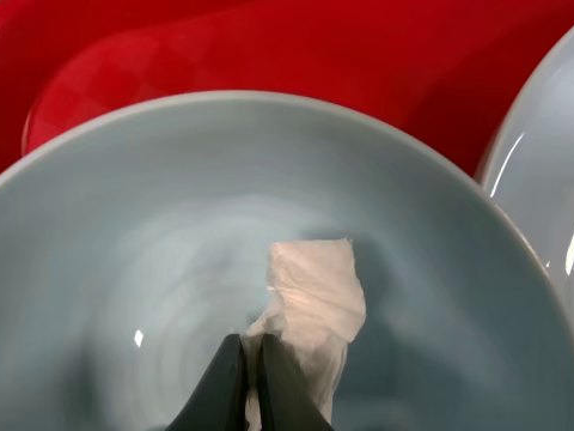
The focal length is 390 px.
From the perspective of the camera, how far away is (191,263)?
11.0 centimetres

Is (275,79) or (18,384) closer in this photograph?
(18,384)

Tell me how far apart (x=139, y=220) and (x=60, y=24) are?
0.065 m

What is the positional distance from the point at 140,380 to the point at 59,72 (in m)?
0.095

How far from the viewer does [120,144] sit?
0.077 meters

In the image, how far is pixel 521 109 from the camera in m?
0.116

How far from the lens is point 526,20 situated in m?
0.131

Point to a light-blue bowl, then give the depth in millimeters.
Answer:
[87, 275], 98 millimeters

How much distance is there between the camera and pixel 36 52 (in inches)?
4.28

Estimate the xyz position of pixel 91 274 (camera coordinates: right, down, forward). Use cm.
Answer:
(-5.2, 1.6, 9.9)

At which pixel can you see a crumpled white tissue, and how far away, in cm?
(315, 299), 10.8 cm

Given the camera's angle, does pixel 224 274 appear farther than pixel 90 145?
Yes

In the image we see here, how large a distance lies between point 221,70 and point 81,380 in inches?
3.87

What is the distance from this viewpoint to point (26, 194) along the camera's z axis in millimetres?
75

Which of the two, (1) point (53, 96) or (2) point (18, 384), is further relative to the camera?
(1) point (53, 96)

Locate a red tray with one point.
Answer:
(231, 60)

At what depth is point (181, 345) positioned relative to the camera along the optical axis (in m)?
0.111

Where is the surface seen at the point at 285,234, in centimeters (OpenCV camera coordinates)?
(-0.1, 0.5, 11.0)

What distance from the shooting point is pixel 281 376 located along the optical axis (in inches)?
2.78

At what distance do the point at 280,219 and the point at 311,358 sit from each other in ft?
0.127
